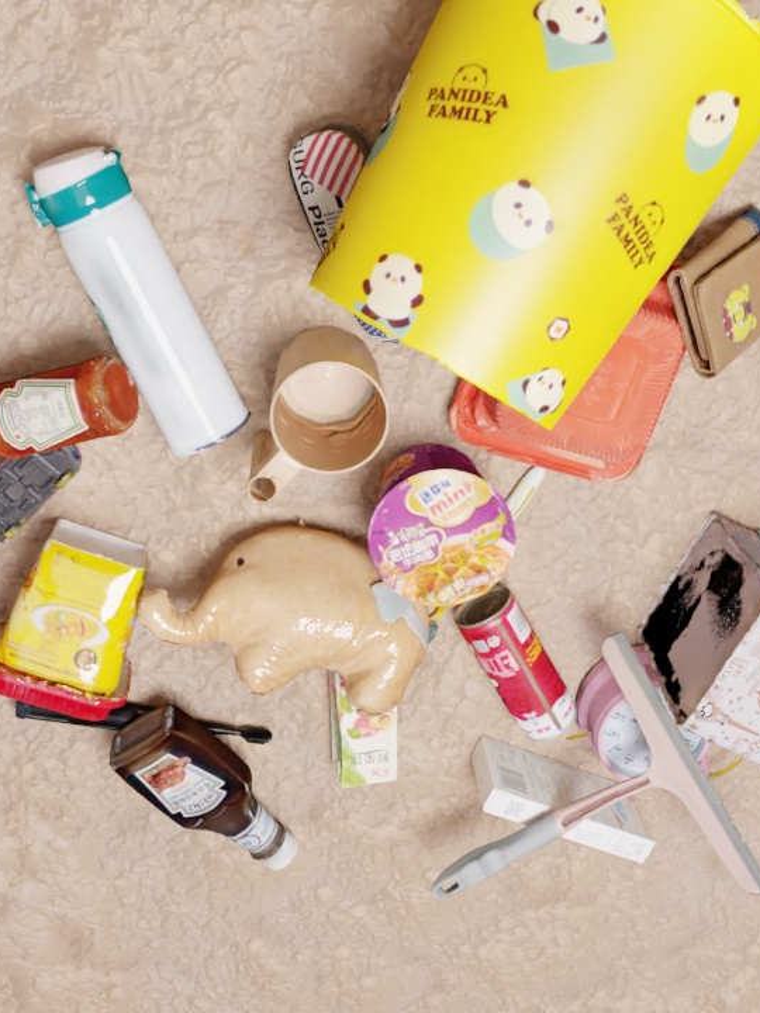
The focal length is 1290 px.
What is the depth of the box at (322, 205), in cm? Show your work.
Edges: (342, 124), (370, 335)
True size across the line of sight ≈ 15.2 cm
Apparent size = √((370 − 342)² + (335 − 124)²) = 213 px
Distance from the camera = focal length × true size / apparent size = 1290 × 15.2 / 213 = 92.1 cm
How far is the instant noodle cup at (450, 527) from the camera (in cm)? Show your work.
Edges: (432, 444), (432, 610)
True size across the line of sight ≈ 12.9 cm
Apparent size = 610 − 444 = 166 px
Distance from the camera = focal length × true size / apparent size = 1290 × 12.9 / 166 = 100.2 cm
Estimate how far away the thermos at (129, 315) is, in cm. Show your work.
Edges: (62, 153), (208, 447)
True size across the line of sight ≈ 23.6 cm
Apparent size = √((208 − 62)² + (447 − 153)²) = 328 px
Distance from the camera = focal length × true size / apparent size = 1290 × 23.6 / 328 = 92.8 cm
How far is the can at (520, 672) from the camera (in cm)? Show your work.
Edges: (476, 597), (560, 735)
True size across the line of sight ≈ 13.5 cm
Apparent size = √((560 − 476)² + (735 − 597)²) = 162 px
Distance from the camera = focal length × true size / apparent size = 1290 × 13.5 / 162 = 107.5 cm
